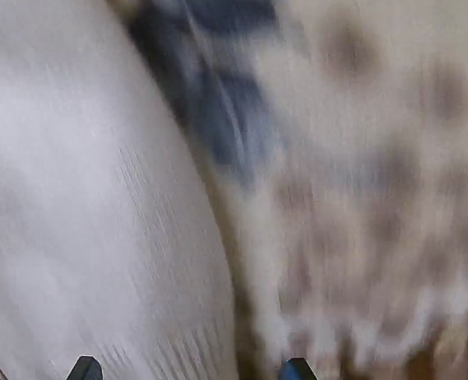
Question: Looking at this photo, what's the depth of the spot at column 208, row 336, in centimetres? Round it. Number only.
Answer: 16

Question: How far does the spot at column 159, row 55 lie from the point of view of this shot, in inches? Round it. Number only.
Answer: 6

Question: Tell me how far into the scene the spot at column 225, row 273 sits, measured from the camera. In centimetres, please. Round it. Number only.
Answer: 17

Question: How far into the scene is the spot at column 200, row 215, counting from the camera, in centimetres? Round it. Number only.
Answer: 16

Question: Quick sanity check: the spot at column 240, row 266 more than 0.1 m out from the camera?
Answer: Yes.

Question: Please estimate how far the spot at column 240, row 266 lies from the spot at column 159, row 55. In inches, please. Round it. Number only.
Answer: 4

